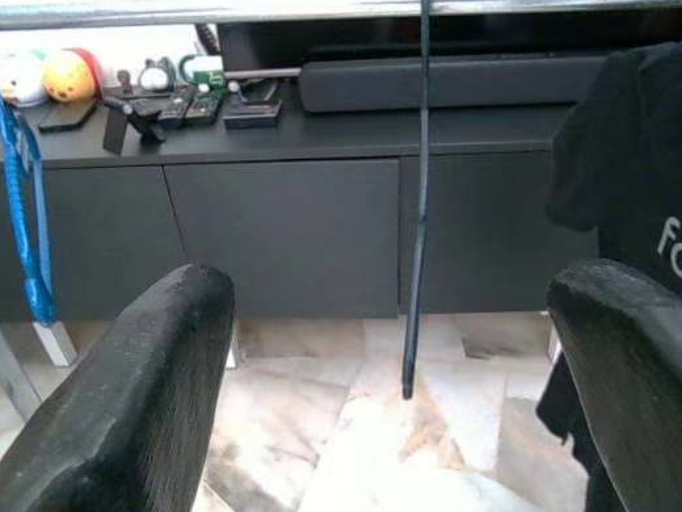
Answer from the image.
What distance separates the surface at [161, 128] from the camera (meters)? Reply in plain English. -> Looking through the camera, the surface at [161, 128] is about 0.918 m away.
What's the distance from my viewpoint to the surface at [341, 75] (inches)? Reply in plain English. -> From the lens, the surface at [341, 75] is about 35.0 in away.
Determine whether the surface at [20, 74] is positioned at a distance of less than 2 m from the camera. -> yes
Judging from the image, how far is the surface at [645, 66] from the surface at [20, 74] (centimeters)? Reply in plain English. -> The direct distance between the surface at [645, 66] and the surface at [20, 74] works out to 111.2 cm.
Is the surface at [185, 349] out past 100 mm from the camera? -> no
